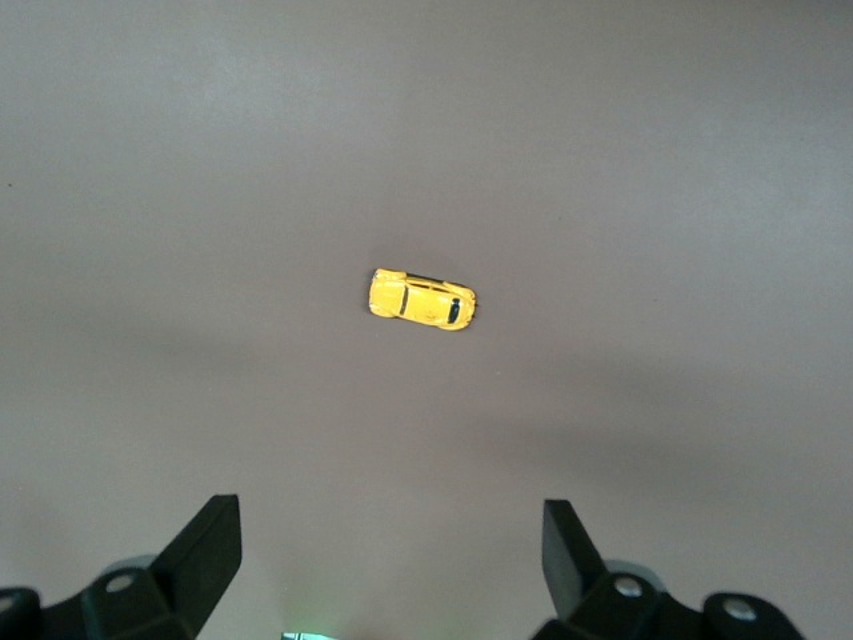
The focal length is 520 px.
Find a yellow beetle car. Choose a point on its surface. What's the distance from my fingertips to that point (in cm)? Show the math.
Where the fingertips would meet: at (395, 509), depth ≈ 16.4 cm
Yellow beetle car: at (445, 306), depth ≈ 50.0 cm
Forward = object depth − fingertip depth = 50.0 − 16.4 = 33.6 cm
Right of the fingertips ≈ 2.6 cm
Down from the fingertips ≈ -7.5 cm
Straight-line distance = √(forward² + right² + down²) = √(33.6² + 2.6² + (-7.5)²) = 34.5 cm
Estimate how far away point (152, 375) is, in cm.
56.2
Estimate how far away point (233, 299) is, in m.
0.539
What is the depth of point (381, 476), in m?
0.577
